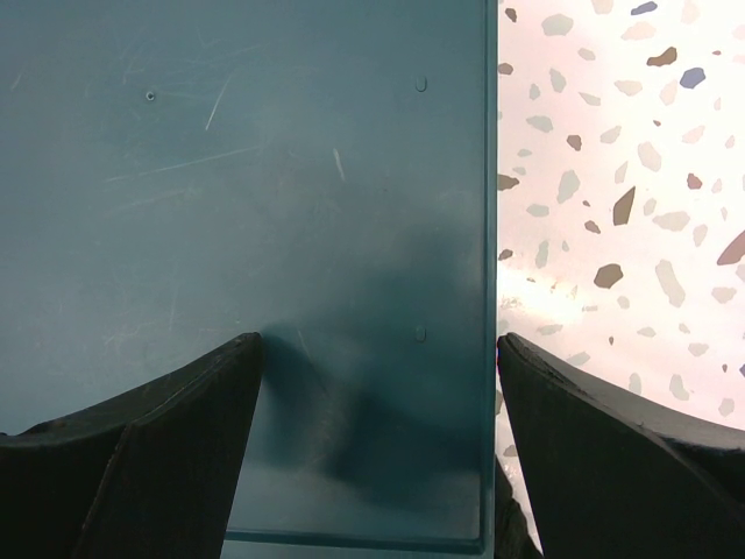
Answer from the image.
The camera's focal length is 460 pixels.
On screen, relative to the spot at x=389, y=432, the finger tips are higher.
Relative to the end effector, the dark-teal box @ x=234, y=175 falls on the left.
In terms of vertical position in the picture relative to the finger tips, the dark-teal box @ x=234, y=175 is further up.
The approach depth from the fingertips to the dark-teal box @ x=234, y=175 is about 44 millimetres.
